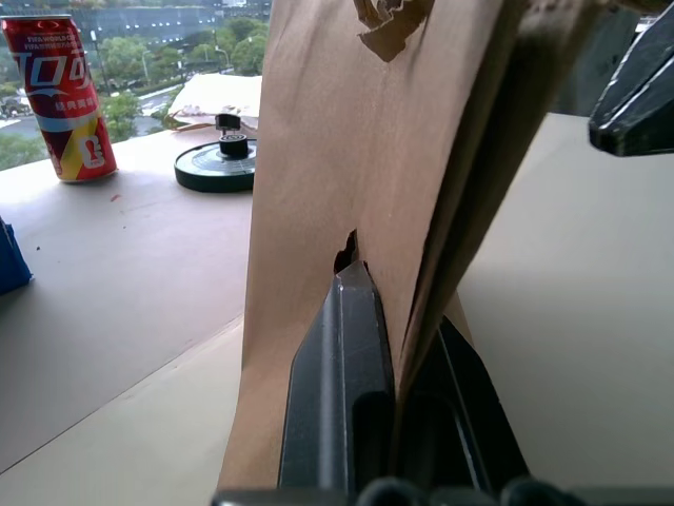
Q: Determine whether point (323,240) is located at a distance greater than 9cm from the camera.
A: yep
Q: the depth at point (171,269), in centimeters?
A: 27.6cm
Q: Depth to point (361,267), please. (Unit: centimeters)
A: 8.9cm
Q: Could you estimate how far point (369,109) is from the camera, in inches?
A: 4.4in
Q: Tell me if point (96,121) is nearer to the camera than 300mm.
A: nope
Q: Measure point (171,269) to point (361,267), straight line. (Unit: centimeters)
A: 22.1cm
